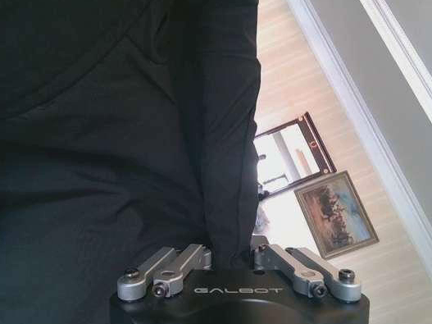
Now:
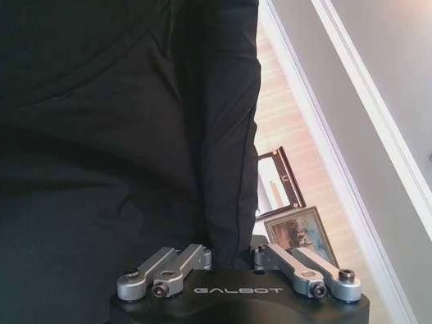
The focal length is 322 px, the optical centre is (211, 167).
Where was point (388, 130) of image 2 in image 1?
[422, 83]
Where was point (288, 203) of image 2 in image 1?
[317, 170]
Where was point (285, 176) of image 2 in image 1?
[313, 142]
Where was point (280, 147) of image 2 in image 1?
[306, 112]
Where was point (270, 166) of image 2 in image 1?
[296, 134]
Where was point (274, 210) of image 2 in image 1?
[303, 178]
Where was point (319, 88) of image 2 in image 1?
[343, 46]
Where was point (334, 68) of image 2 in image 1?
[359, 22]
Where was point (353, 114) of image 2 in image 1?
[383, 70]
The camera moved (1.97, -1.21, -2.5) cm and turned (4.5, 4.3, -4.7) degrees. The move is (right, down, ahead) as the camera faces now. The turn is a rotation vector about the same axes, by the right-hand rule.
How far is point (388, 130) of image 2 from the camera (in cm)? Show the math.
Match in image 1: (422, 83)
Lens distortion: small
Corrected for the turn = (422, 83) rotated by (-4.5, -4.3, 4.7) degrees = (391, 128)
Parallax in x = 391 - 388 = 3 px, too small to triangulate
Estimated depth ≈ 276.7 cm
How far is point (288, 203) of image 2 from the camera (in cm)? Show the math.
Match in image 1: (317, 170)
Lens distortion: small
Corrected for the turn = (317, 170) rotated by (-4.5, -4.3, 4.7) degrees = (290, 203)
Parallax in x = 290 - 288 = 2 px, too small to triangulate
Estimated depth ≈ 365.9 cm
